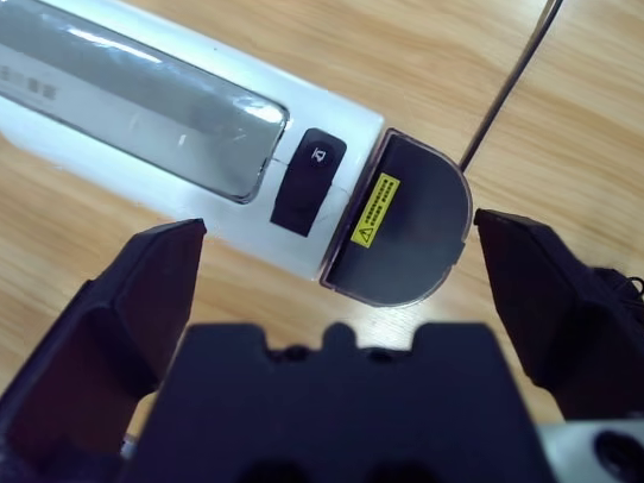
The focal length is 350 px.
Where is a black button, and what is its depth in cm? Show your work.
Location: (316, 161)
Edge pixels: (286, 227), (327, 133)
Apparent span = √((327 - 286)² + (227 - 133)²) = 103 px
Actual span ≈ 4.7 cm
Depth = focal length × actual span / apparent span = 350 × 4.7 / 103 = 16.0 cm
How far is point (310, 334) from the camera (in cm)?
38.4
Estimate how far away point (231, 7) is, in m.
0.378
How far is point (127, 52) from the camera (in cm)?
16.4
